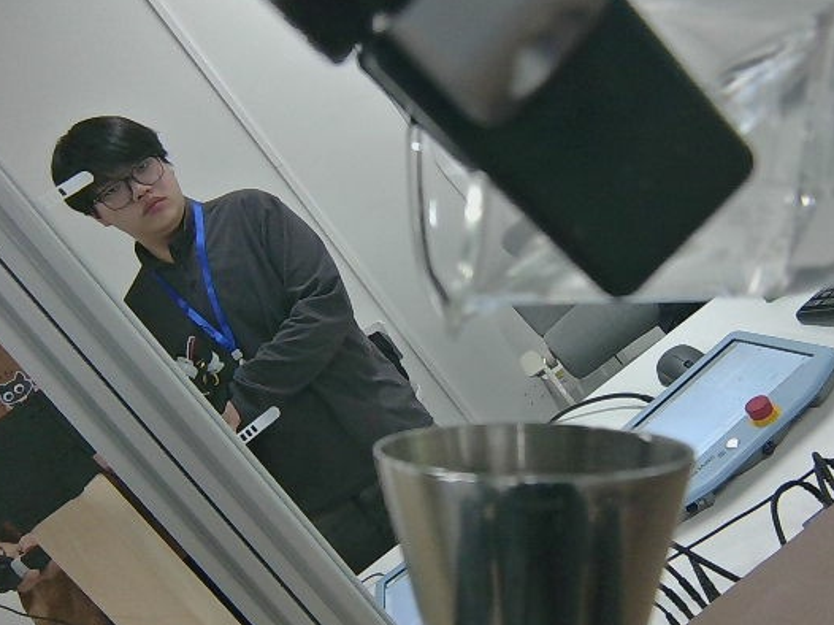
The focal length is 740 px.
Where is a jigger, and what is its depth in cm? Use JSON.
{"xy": [533, 529], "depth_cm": 19.8}
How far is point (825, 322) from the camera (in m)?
0.971
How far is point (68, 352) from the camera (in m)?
0.426
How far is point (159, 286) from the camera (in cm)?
143.3
